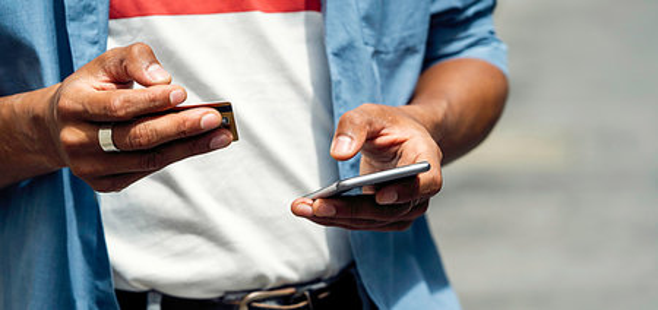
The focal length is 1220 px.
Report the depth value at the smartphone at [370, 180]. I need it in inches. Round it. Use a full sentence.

The distance between the lens and the smartphone at [370, 180] is 47 inches.

